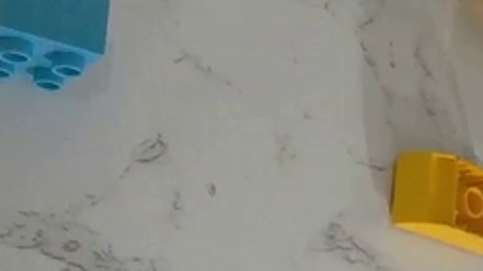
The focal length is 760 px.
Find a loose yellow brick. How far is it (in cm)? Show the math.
Position in the image: (453, 200)
Edge pixels: (438, 239), (465, 159)
Apparent span = sqrt((465 - 438)^2 + (239 - 159)^2) = 84 px
True span: about 3.6 cm
Depth = focal length * true span / apparent span = 760 * 3.6 / 84 = 32.6 cm
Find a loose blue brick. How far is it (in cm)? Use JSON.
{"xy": [35, 27], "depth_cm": 20.7}
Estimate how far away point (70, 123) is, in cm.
24.3
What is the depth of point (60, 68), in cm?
22.3
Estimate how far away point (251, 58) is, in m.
0.290
